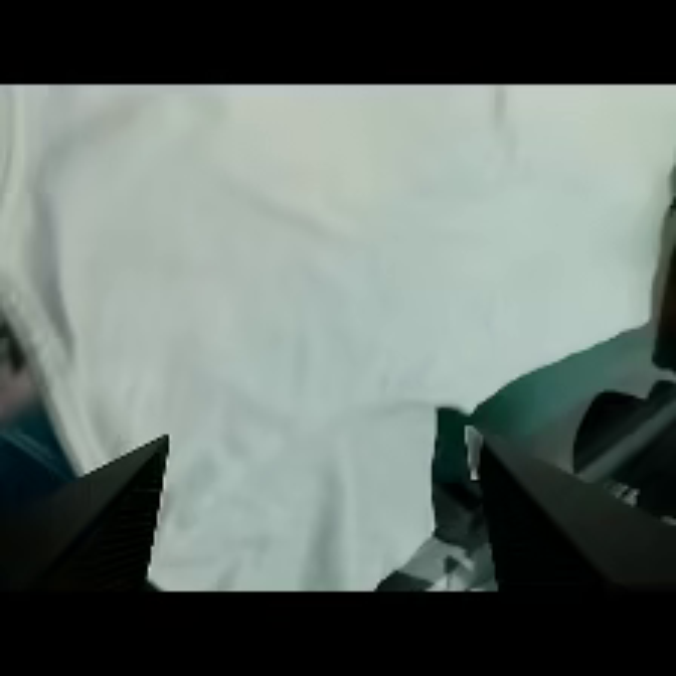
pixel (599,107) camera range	57.6 cm.
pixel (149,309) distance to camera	31.0 cm.
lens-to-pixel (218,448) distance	35.0 cm.
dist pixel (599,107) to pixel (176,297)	42.2 cm.
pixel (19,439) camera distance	28.3 cm.
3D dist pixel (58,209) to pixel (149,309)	5.8 cm.
